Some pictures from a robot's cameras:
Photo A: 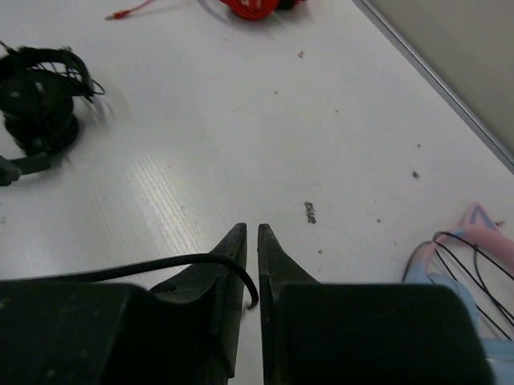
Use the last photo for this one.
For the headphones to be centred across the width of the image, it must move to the right.
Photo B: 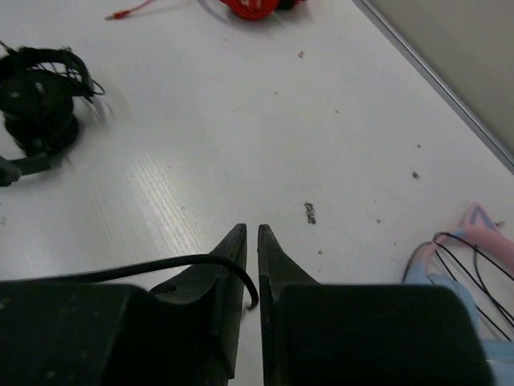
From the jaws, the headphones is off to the left as seen in the photo.
